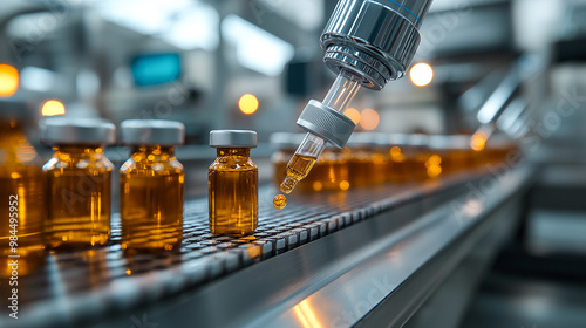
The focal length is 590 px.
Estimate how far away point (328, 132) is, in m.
0.229
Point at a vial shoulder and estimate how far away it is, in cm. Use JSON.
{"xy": [151, 168], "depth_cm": 22.7}
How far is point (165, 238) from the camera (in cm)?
21.9
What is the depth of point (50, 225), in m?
0.215
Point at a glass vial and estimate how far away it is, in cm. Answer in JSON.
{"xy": [151, 186], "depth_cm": 22.5}
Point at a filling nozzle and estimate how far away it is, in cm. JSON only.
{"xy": [322, 130], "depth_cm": 22.8}
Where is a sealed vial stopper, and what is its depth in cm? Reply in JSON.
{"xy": [77, 131], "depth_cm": 21.2}
